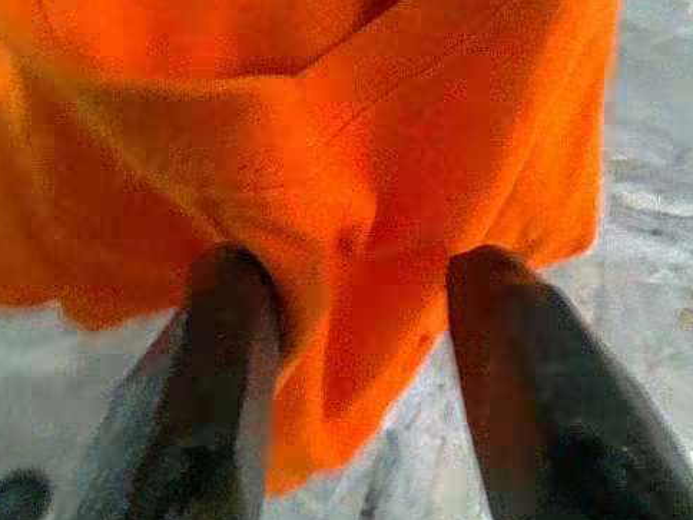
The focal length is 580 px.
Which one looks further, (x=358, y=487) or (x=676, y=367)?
(x=676, y=367)

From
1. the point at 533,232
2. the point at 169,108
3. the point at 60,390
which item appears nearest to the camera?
the point at 169,108

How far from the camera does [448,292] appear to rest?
0.277 feet

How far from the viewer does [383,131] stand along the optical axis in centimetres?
8.5

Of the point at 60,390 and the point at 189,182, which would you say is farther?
the point at 60,390

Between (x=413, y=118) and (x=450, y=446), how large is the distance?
0.853 meters

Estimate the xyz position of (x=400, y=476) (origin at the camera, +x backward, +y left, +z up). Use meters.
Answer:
(-0.839, -0.074, -0.308)

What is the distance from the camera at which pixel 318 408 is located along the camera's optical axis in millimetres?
115

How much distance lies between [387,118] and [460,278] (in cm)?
2.5

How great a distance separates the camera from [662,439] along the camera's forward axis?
67mm

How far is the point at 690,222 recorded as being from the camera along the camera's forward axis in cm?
119.7

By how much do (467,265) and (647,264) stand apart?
3.858 ft

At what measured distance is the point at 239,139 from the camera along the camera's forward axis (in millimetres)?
70

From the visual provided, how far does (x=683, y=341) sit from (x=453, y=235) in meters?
1.116

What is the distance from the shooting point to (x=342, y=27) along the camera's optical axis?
79mm

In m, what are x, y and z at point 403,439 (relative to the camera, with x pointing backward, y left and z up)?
(-0.868, -0.081, -0.264)

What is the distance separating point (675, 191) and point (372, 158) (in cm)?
134.8

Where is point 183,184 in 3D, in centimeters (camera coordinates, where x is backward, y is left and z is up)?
(-7.4, 2.1, 0.9)

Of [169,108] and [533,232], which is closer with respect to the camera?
[169,108]

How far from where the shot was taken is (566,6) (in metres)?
0.078

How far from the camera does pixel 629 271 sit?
110.0 centimetres

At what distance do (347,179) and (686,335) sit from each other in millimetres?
1149

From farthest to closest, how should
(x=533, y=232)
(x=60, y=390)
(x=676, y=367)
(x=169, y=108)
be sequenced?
(x=676, y=367)
(x=60, y=390)
(x=533, y=232)
(x=169, y=108)
